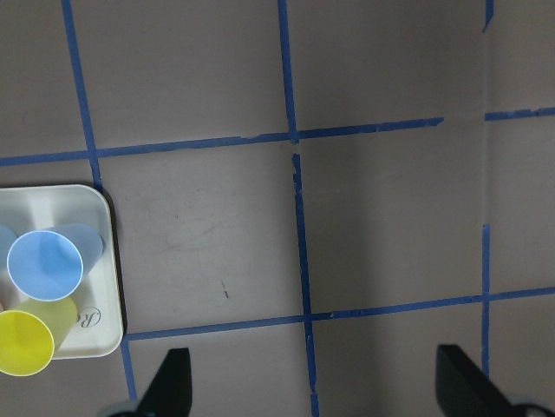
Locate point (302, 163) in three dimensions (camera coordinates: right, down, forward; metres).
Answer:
(0.025, -0.053, 0.486)

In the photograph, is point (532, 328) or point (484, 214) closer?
point (484, 214)

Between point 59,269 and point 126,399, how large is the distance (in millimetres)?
202

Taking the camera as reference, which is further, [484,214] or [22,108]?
[484,214]

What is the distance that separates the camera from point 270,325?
52.4 cm

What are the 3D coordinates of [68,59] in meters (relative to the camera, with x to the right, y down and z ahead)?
(-0.238, -0.166, 0.448)

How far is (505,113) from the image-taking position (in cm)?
49.0

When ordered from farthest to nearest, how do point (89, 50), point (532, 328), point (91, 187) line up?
point (532, 328), point (91, 187), point (89, 50)

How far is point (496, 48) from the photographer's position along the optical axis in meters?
0.475

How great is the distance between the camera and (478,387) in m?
0.115

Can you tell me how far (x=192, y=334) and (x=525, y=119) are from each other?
498 mm

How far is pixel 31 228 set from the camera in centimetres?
48.1

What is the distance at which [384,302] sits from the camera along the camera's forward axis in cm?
52.8

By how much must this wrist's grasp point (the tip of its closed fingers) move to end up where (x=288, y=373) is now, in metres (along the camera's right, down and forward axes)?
(-0.002, 0.165, 0.379)

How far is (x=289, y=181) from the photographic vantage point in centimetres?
48.9

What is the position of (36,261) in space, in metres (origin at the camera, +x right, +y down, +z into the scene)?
(-0.269, 0.058, 0.440)

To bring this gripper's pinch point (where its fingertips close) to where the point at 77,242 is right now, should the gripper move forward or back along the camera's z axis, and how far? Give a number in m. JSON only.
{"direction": "forward", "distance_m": 0.261}

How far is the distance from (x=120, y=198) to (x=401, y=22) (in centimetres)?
38.8

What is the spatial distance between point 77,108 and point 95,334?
28.0 centimetres

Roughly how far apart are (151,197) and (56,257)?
12.7 centimetres

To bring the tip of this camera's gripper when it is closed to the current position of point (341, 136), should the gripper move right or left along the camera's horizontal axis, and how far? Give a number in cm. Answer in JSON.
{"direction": "right", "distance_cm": 6.0}

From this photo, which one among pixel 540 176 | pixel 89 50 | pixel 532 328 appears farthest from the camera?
pixel 532 328

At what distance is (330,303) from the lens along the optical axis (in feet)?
1.717

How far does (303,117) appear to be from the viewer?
47.6cm

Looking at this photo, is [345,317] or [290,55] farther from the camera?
[345,317]

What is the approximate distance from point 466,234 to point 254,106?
12.37 inches

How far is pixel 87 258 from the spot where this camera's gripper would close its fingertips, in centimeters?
34.9
